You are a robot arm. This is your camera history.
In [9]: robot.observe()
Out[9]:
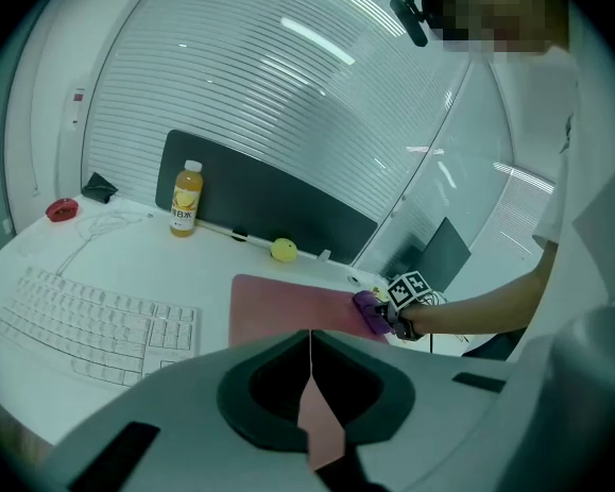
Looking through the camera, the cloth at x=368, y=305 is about 0.468 m away.
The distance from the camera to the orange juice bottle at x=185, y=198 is 0.323 m.
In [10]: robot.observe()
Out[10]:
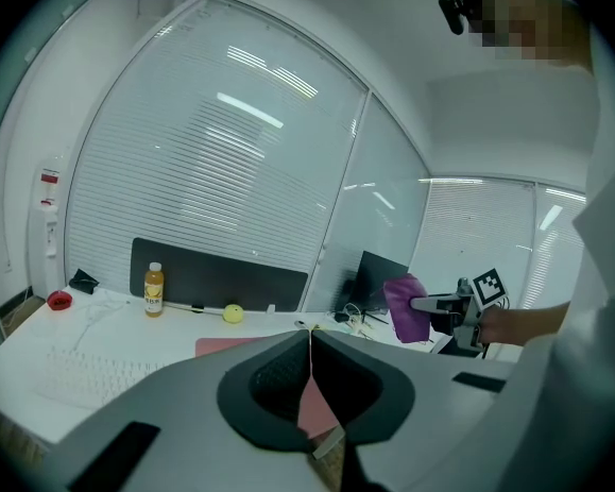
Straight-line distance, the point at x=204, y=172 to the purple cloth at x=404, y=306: 0.774 m.
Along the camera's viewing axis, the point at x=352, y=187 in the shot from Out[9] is 0.574 m out.
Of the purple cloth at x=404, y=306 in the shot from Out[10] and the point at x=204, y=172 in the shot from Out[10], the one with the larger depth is the point at x=204, y=172 in the shot from Out[10].
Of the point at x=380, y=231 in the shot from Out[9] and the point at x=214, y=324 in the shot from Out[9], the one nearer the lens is the point at x=214, y=324 in the shot from Out[9].
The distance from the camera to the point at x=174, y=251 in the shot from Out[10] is 0.501 m.
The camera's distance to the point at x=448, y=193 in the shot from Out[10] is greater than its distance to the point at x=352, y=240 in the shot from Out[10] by 0.355 m.
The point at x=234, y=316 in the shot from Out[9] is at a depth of 0.276 m.
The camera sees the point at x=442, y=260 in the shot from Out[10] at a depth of 1.320 m.
